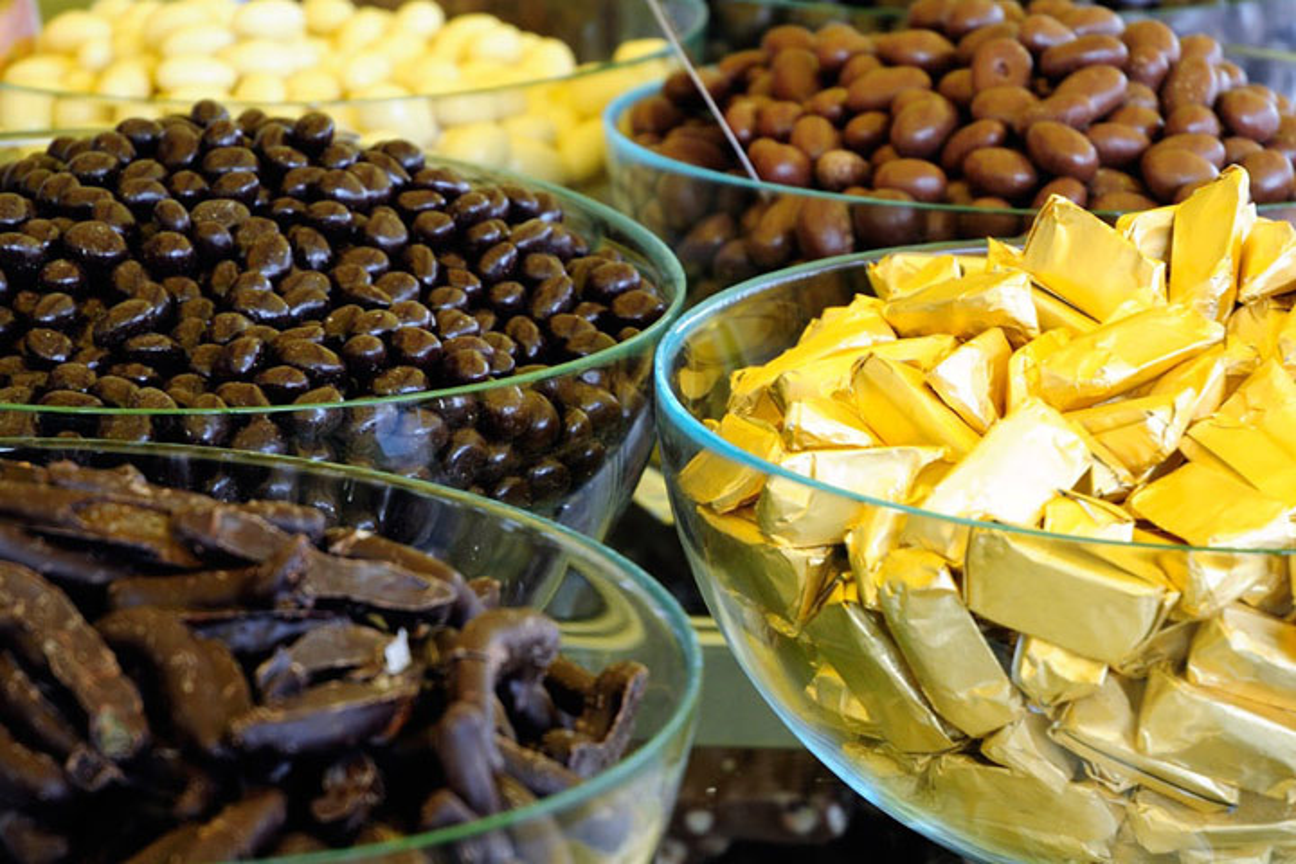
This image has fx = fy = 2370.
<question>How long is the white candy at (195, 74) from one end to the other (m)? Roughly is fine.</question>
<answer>0.03 metres.</answer>
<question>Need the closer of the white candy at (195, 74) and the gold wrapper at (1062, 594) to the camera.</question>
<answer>The gold wrapper, by the look of it.</answer>
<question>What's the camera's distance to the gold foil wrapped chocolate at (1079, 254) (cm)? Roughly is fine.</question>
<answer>53 centimetres or so.</answer>
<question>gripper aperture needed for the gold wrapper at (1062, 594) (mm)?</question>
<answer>Looks like 19 millimetres.</answer>
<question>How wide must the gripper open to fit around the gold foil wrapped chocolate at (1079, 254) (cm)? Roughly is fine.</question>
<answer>It's about 2 centimetres across.</answer>
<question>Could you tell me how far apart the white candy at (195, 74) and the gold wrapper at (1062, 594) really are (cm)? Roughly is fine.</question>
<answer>About 42 centimetres apart.</answer>
